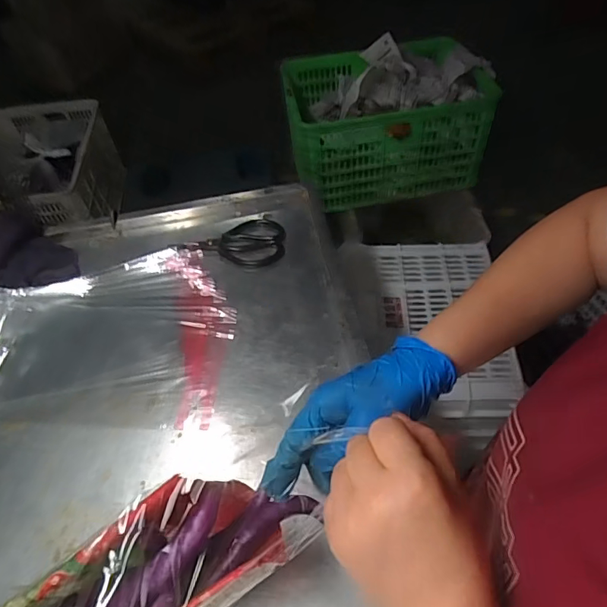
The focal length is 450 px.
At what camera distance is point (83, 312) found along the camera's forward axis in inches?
26.58

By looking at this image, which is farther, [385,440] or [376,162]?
[376,162]

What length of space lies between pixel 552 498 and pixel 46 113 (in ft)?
6.950

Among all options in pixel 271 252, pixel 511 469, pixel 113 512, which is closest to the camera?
pixel 511 469

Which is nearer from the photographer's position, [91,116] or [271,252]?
[271,252]

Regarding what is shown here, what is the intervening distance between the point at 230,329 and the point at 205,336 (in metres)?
0.035

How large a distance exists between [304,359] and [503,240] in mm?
1424

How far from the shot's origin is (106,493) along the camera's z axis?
51.5 cm

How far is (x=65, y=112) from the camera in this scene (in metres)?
1.815

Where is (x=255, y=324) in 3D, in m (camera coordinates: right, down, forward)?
(-0.065, 0.030, 0.638)

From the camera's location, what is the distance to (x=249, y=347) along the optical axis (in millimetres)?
615

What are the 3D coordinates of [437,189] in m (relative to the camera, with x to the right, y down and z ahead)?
(0.443, -0.375, 1.472)

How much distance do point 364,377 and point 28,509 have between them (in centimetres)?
43.3

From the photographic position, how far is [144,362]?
2.026ft

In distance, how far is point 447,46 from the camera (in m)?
1.367

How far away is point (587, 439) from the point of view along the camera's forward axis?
0.724 feet

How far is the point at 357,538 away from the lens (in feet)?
0.725

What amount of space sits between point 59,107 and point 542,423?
6.788ft

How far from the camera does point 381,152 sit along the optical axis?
134.2 cm

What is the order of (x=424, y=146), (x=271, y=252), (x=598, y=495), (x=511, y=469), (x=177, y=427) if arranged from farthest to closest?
1. (x=424, y=146)
2. (x=271, y=252)
3. (x=177, y=427)
4. (x=511, y=469)
5. (x=598, y=495)

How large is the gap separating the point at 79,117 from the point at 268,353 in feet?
5.456

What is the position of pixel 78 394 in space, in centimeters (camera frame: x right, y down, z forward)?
(-28.6, 11.7, 59.4)

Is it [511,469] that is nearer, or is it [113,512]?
[511,469]
